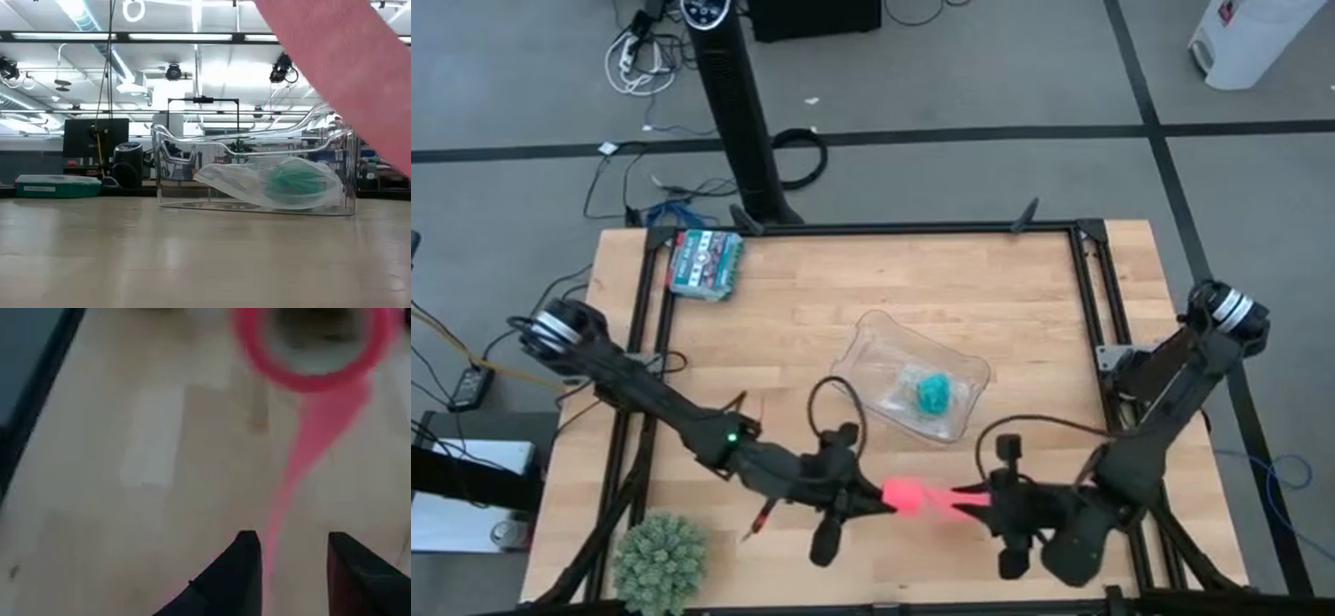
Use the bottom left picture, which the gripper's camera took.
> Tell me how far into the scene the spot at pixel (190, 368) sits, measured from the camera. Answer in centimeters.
45.1 cm.
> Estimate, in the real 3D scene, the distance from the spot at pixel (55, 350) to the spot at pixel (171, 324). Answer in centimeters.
13.3 cm.
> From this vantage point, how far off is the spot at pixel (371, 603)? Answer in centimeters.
6.9 cm.
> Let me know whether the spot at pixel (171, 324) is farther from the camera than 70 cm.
No.
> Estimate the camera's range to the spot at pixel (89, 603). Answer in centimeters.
28.2 cm.
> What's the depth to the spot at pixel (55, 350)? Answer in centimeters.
43.1 cm.
